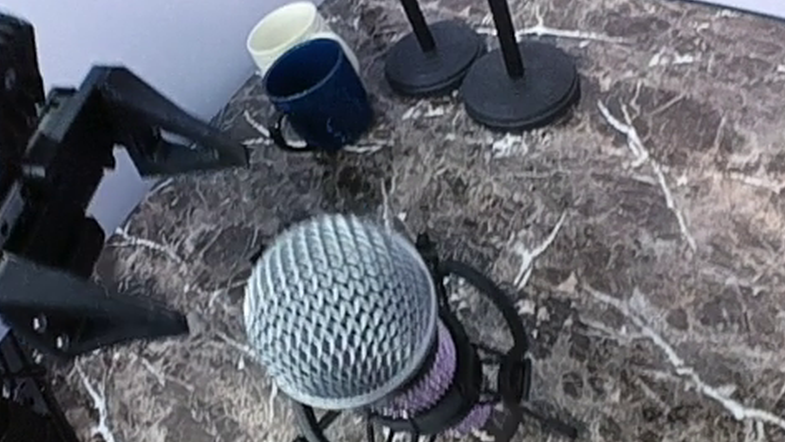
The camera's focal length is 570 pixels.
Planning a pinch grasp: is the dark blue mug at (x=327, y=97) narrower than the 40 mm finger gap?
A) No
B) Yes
A
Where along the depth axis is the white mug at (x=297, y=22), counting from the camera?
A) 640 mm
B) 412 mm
A
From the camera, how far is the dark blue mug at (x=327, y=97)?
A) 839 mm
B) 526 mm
B
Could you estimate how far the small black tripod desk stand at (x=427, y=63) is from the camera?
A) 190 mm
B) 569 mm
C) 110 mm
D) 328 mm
B
